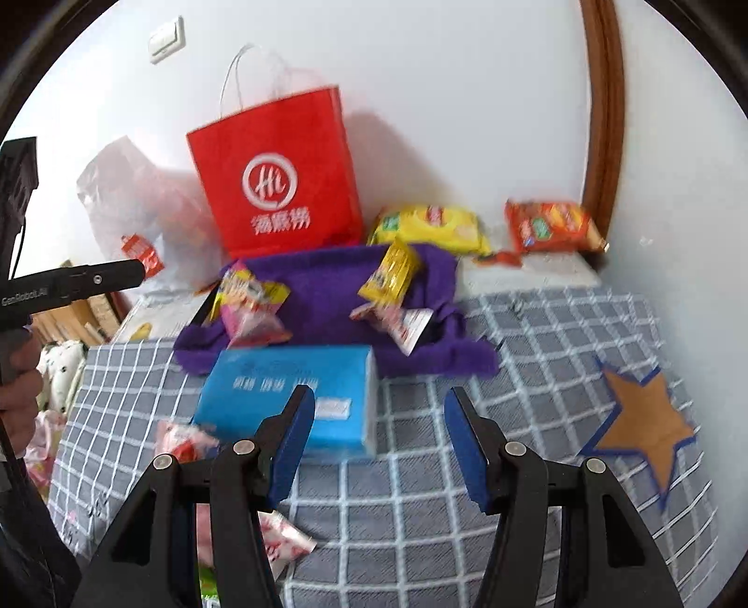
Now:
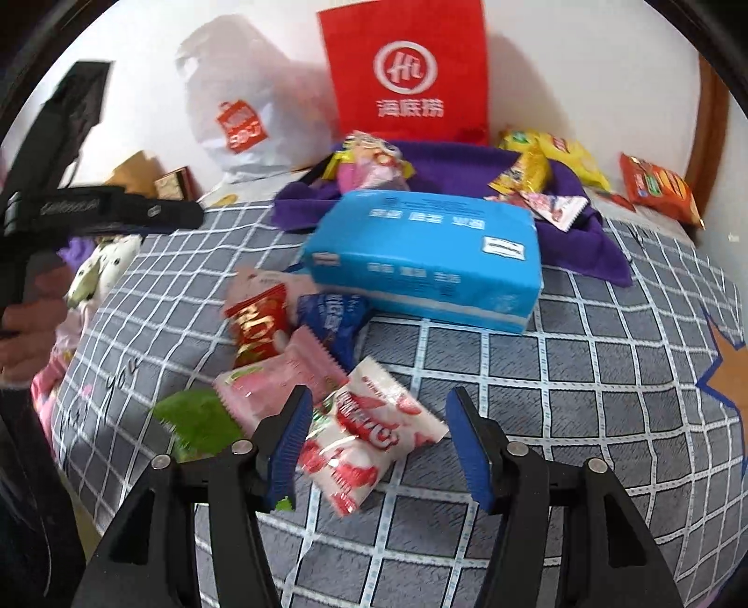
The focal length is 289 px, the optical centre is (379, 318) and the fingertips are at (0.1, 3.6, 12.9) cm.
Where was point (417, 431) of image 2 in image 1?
[294, 545]
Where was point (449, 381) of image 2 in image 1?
[317, 505]
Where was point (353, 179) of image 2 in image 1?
[230, 322]
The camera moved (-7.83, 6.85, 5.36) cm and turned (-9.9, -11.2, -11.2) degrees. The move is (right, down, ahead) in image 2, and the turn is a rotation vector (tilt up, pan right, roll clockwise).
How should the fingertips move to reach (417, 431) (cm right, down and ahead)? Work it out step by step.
In image 1: (294, 545)
Lens distortion: too large to triangulate
Estimated depth ~ 14.3 cm
Right of the camera ~ 2.0 cm
Down from the camera ~ 6.0 cm
From the fingertips = (right, down, depth) - fingertips = (2.0, 6.0, 14.3) - (0.1, 3.6, 12.9) = (1.9, 2.4, 1.4) cm
Would closing now pinch that exact spot? no
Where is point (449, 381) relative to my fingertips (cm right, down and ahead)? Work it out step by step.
In image 1: (317, 505)
Lens distortion: too large to triangulate
Estimated depth ~ 17.2 cm
Right of the camera ~ 4.3 cm
Down from the camera ~ 3.9 cm
From the fingertips = (right, down, depth) - fingertips = (4.3, 3.9, 17.2) - (0.1, 3.6, 12.9) = (4.2, 0.3, 4.3) cm
Would closing now pinch that exact spot? no
